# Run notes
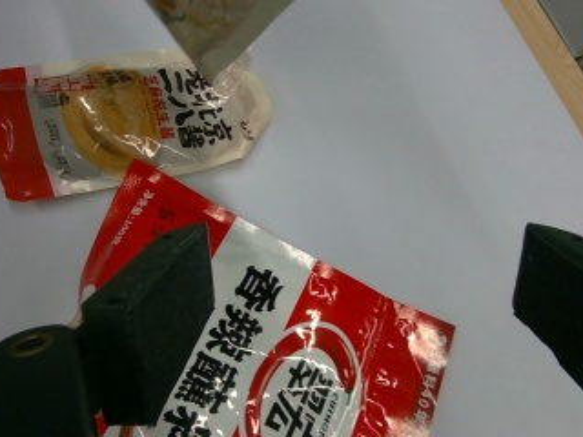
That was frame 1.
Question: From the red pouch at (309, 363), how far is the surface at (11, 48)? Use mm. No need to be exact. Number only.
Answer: 269

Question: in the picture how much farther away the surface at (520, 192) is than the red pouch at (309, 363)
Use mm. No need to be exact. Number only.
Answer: 80

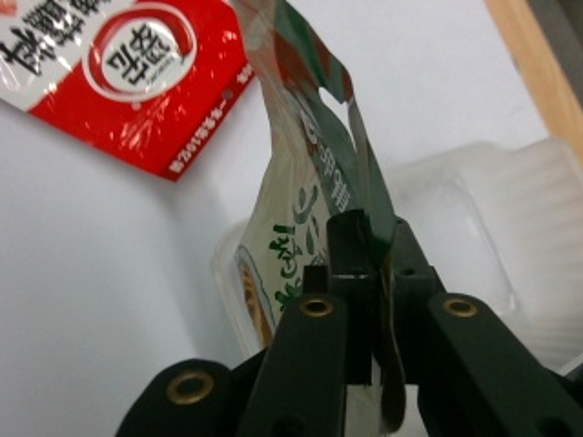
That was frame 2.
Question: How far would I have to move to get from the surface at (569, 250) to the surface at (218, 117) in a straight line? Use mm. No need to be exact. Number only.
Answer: 262

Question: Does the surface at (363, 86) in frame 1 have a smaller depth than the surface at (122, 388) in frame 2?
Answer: no

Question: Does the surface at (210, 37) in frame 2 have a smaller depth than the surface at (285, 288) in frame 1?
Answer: no

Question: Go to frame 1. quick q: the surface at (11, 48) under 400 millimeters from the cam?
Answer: yes

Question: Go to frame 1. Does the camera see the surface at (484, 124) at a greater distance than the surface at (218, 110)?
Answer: yes

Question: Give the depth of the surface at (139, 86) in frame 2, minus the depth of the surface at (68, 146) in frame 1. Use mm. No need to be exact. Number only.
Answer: 42

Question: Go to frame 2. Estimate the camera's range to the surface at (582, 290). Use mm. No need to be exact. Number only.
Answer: 261

